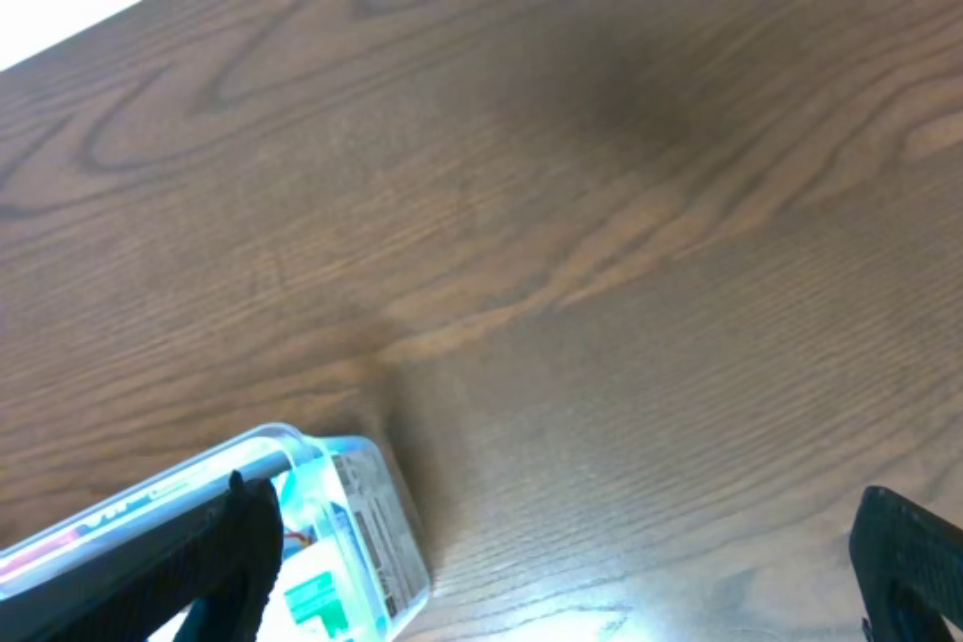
finger alignment to the container at pixel [350, 587] ... 11cm to the left, 17cm down
gripper approach distance the container at pixel [350, 587] ... 14cm
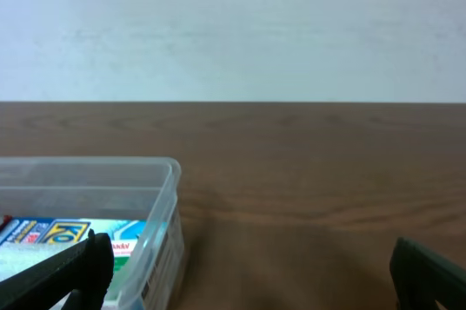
gripper approach distance the container at pixel [117, 187] ... 16cm
